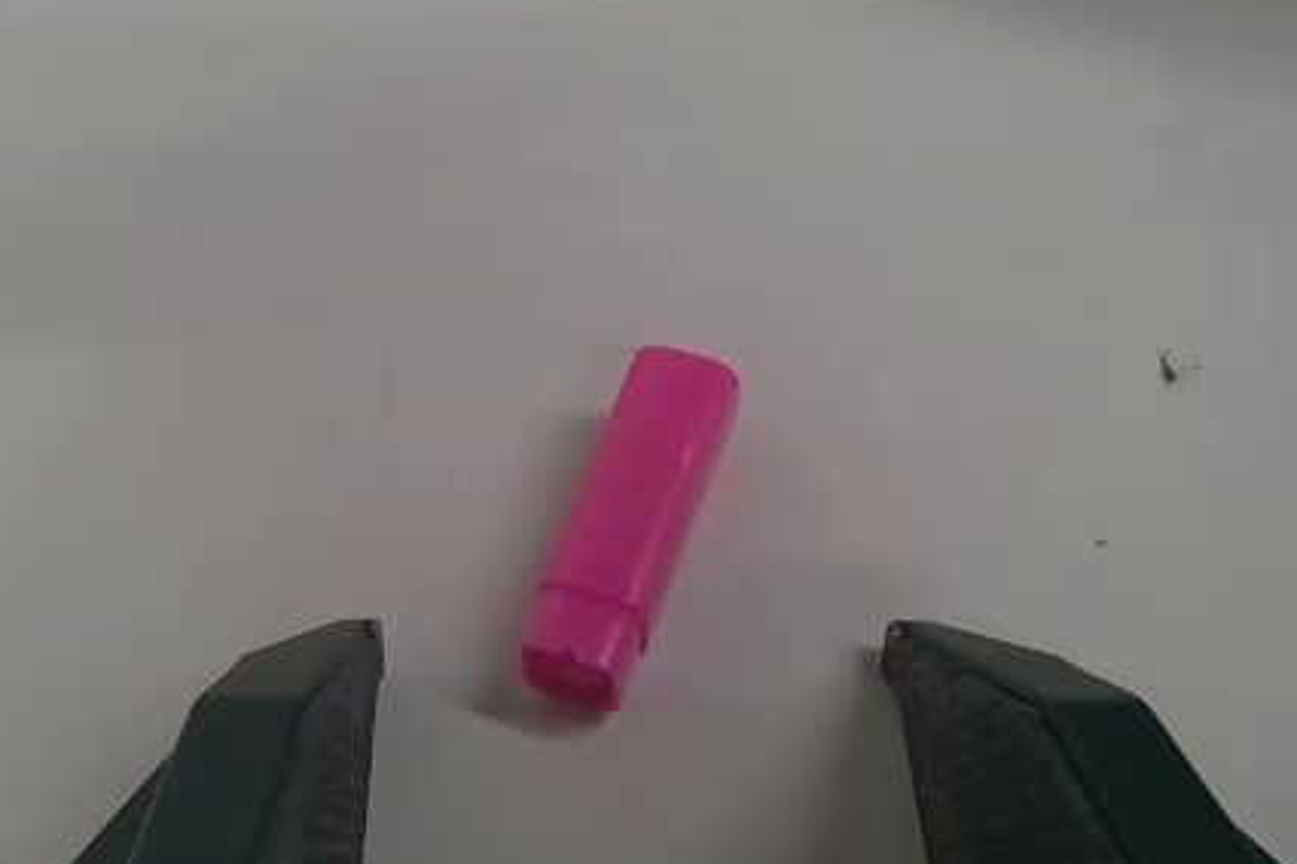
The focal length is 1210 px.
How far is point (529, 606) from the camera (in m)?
0.106
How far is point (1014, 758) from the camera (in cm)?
7.7
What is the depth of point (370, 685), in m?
0.100
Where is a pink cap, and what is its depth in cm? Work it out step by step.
Pixel: (630, 520)
Endpoints: (554, 709), (692, 353)
Size in pixels = √((692 − 554)² + (709 − 353)²) = 382 px
Physical size ≈ 3.4 cm
Distance = focal length × physical size / size in pixels = 1210 × 3.4 / 382 = 10.8 cm
